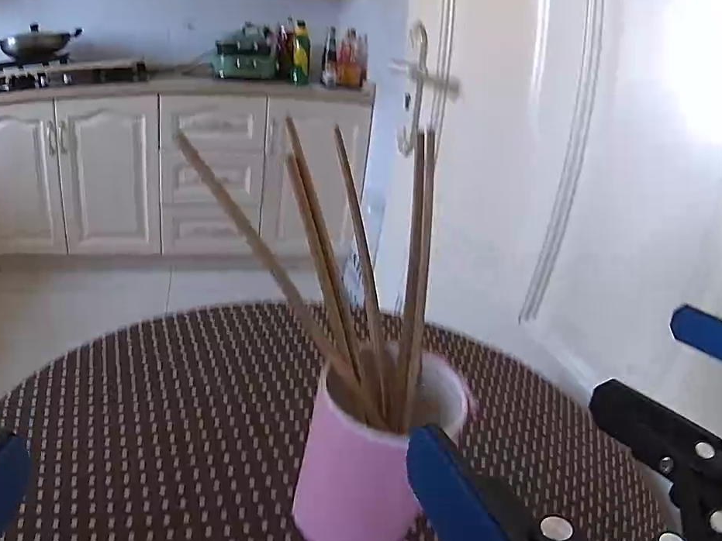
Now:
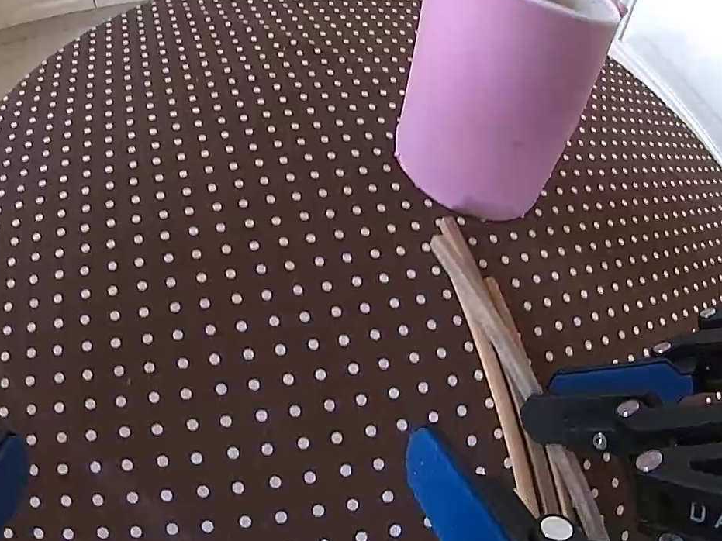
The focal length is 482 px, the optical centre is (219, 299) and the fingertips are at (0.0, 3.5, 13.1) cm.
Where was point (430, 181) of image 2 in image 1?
[314, 533]
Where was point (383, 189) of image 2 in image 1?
[278, 538]
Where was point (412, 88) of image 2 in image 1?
[303, 470]
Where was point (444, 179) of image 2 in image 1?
[325, 532]
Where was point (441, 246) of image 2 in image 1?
out of view
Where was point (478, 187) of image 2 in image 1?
out of view
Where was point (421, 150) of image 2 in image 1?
[308, 514]
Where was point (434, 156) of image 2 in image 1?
[317, 518]
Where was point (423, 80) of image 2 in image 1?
[309, 470]
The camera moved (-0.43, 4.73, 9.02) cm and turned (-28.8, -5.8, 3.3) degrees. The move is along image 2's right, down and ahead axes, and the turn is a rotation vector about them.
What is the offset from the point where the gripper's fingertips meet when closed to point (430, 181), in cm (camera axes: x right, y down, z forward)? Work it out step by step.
Match in image 1: (314, 533)
Lens distortion: too large to triangulate
Depth ≈ 18.9 cm
Right of the camera ≈ 9.1 cm
Down from the camera ≈ -5.1 cm
Offset = (right, down, depth) − fingertips = (9.1, -5.1, 18.9) − (0.0, 3.5, 13.1) = (9.1, -8.6, 5.8) cm
Between the fingers? no
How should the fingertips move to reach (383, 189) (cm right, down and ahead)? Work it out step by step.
Match in image 1: (278, 538)
Lens distortion: too large to triangulate
Depth ≈ 19.9 cm
Right of the camera ≈ 7.2 cm
Down from the camera ≈ -4.8 cm
Offset = (right, down, depth) − fingertips = (7.2, -4.8, 19.9) − (0.0, 3.5, 13.1) = (7.2, -8.3, 6.8) cm
Between the fingers? no
